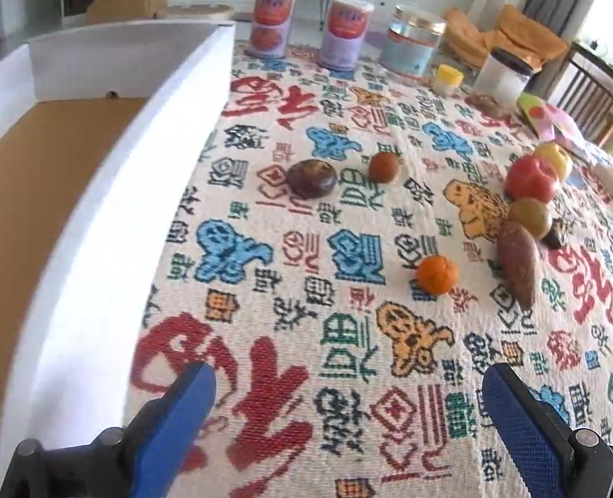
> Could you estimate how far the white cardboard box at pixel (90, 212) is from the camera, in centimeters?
Approximately 13.4 cm.
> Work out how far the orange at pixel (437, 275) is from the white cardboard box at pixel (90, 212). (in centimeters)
Approximately 23.3 cm.
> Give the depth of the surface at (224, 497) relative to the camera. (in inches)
Approximately 6.0 in.
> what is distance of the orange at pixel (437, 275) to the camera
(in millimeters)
Approximately 249 mm.
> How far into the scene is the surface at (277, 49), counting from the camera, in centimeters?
Approximately 47.8 cm.
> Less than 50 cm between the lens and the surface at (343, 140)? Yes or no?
Yes.
